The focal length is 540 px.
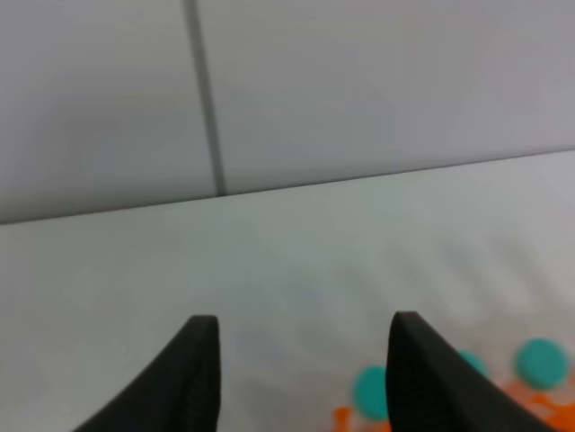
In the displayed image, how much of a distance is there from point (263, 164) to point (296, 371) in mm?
199

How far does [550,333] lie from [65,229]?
1.197ft

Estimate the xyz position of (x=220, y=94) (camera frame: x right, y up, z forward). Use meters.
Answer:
(-0.056, 0.095, 0.418)

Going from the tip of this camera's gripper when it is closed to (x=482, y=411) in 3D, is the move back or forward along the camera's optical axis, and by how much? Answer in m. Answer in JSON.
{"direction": "back", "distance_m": 0.041}

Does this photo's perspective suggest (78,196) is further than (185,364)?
Yes

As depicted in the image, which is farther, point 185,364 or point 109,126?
point 109,126

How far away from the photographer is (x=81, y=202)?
48.8cm

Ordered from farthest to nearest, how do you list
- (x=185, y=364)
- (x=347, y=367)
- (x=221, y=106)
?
(x=221, y=106)
(x=347, y=367)
(x=185, y=364)

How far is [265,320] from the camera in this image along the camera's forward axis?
377 mm

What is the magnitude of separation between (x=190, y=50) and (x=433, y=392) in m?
0.34

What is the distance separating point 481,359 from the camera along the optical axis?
1.230 ft

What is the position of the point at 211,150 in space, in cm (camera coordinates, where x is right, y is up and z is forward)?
(-7.0, 5.8, 46.3)

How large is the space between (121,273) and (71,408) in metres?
0.10

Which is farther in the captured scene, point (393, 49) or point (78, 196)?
point (78, 196)

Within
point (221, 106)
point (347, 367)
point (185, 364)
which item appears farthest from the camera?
point (221, 106)

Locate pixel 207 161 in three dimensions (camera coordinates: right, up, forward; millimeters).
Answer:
(-75, 50, 472)

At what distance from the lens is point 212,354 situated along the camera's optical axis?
11.0 centimetres

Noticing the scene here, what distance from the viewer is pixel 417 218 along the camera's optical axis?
1.459ft

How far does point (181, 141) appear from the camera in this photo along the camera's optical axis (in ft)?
1.47

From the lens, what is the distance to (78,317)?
37.3 centimetres

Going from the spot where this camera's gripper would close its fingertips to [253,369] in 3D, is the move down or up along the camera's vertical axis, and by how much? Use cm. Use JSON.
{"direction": "down", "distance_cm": 6.7}

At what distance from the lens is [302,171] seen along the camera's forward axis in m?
0.50

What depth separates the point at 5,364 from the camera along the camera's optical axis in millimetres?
351

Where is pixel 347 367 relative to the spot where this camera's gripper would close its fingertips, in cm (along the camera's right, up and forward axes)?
(3.2, -6.8, 23.7)

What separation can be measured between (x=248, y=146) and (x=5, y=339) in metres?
0.23

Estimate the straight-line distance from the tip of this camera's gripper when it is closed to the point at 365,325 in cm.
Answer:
26.6

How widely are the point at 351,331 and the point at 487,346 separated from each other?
0.09 meters
